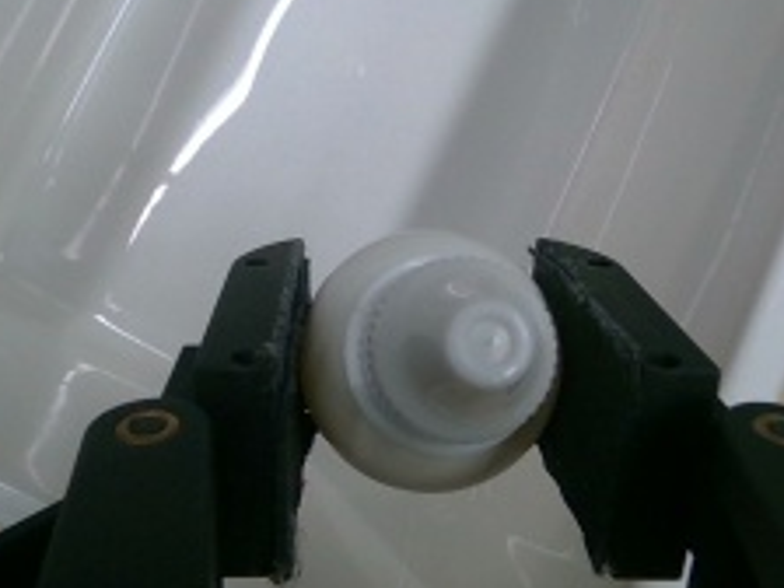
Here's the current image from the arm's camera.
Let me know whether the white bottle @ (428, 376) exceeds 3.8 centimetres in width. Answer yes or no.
no

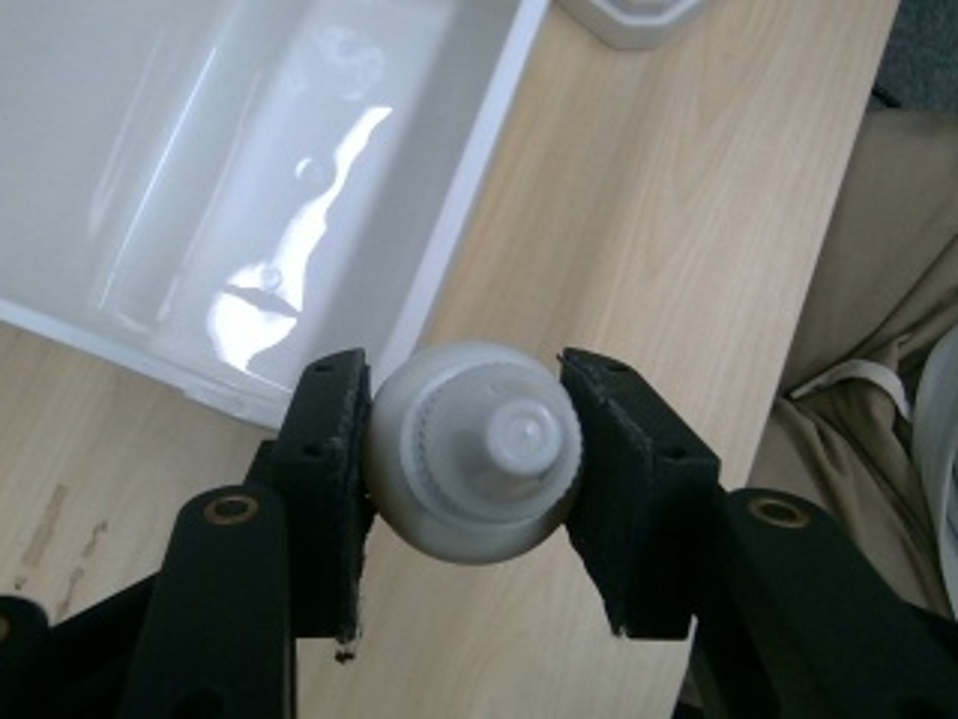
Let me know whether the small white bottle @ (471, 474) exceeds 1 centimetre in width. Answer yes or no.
yes

